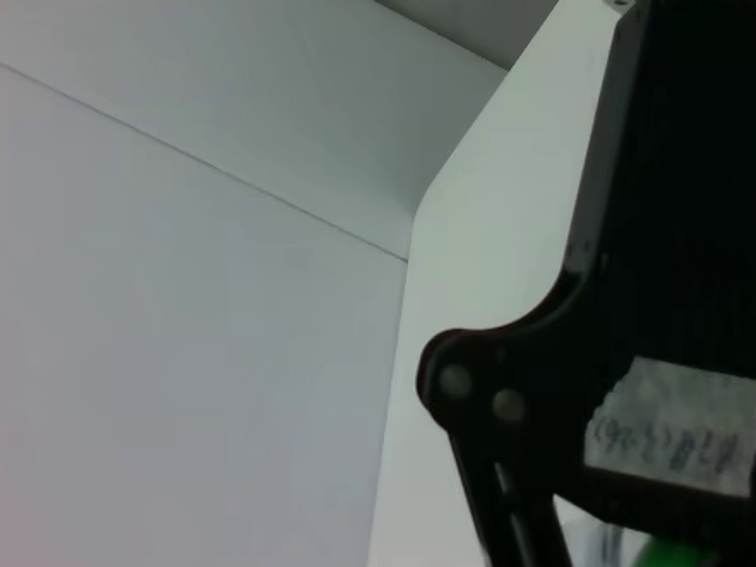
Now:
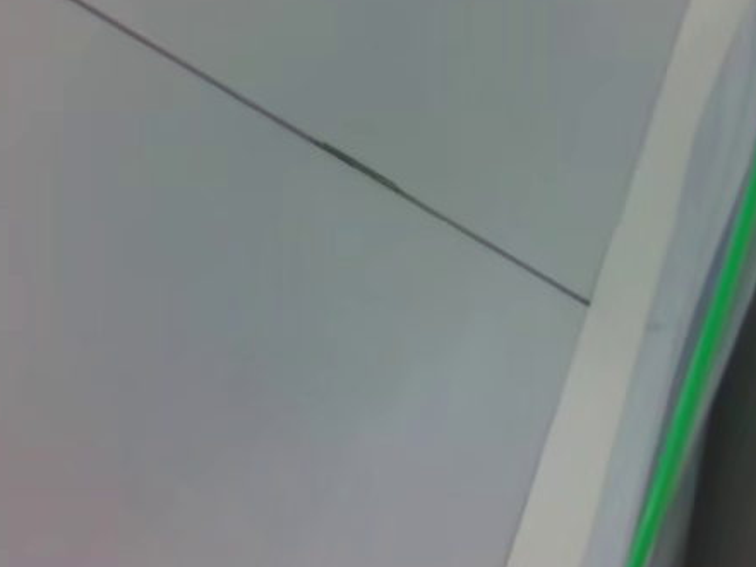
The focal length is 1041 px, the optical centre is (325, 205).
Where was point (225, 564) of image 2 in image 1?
out of view
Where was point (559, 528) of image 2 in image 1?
out of view
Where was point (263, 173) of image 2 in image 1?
out of view
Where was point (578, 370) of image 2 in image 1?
out of view
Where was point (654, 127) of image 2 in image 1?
[389, 556]
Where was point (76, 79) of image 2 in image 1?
out of view
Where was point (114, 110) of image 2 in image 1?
out of view
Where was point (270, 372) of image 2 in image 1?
out of view
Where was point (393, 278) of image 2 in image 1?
out of view
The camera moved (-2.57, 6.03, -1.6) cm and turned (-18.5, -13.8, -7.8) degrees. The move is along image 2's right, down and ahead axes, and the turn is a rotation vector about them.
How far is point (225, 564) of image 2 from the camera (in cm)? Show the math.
Same point in image 1: out of view, so can't triangulate
Estimated depth ≈ 43.4 cm
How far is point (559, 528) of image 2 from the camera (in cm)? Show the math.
Same point in image 1: out of view, so can't triangulate
Estimated depth ≈ 48.1 cm
